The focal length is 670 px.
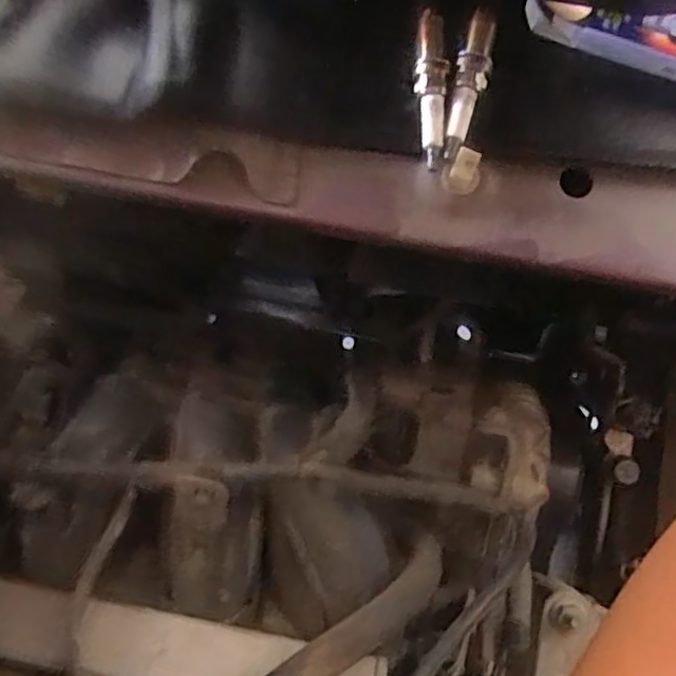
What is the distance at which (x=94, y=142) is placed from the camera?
31.7 centimetres

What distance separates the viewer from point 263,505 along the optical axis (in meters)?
0.374

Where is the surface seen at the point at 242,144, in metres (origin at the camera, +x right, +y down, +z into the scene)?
(-0.046, -0.093, 0.321)

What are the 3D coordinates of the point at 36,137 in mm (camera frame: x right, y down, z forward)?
(-138, -92, 310)

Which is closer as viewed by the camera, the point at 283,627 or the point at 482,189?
the point at 482,189

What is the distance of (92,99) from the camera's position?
0.322m

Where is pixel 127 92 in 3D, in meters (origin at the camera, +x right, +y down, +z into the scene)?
(-0.101, -0.118, 0.323)

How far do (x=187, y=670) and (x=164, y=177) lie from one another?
23.5 centimetres

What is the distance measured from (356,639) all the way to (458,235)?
196 millimetres

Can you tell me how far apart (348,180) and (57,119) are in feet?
0.454

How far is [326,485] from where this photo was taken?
13.88 inches

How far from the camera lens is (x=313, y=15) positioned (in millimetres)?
401

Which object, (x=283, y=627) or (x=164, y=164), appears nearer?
(x=164, y=164)

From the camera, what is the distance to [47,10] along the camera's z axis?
1.092 ft

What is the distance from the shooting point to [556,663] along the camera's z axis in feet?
1.284

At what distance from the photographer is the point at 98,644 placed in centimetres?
32.3

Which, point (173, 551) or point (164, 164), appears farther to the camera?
point (173, 551)

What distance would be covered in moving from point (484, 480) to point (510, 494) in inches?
0.66

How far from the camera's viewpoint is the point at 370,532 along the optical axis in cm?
36.3

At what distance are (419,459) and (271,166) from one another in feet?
0.670

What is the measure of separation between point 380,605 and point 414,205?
19.4 cm
